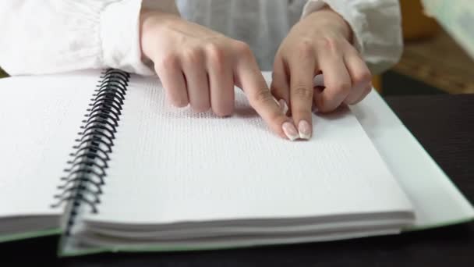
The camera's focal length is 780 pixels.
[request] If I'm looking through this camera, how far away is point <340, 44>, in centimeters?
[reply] 78.9 centimeters
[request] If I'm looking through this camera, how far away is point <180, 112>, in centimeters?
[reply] 75.0 centimeters
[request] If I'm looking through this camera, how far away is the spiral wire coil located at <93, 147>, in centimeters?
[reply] 65.5 centimeters
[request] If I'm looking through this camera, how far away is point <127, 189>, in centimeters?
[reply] 61.4 centimeters
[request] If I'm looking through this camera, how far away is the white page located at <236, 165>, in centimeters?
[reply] 64.7 centimeters
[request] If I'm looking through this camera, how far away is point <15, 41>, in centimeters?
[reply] 85.7 centimeters
